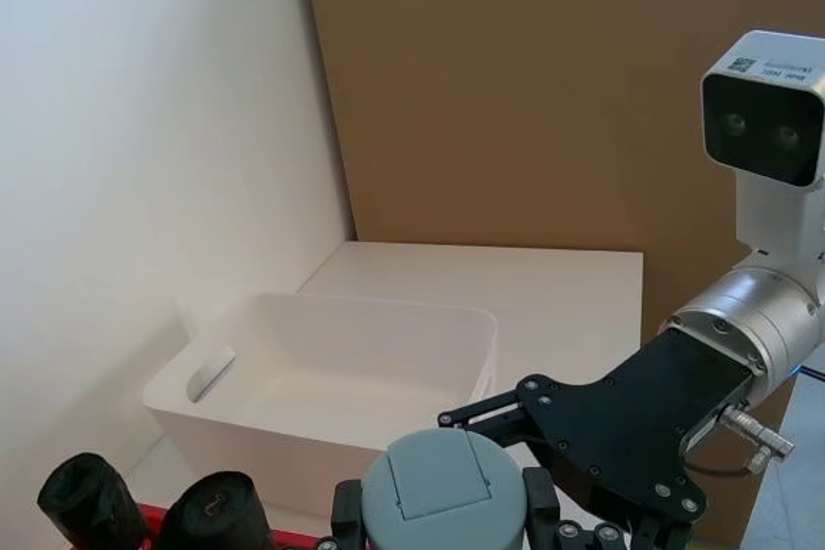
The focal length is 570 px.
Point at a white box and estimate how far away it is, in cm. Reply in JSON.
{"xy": [298, 387], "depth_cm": 66.2}
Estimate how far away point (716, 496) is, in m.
1.09
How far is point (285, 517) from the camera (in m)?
0.51
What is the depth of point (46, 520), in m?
0.50
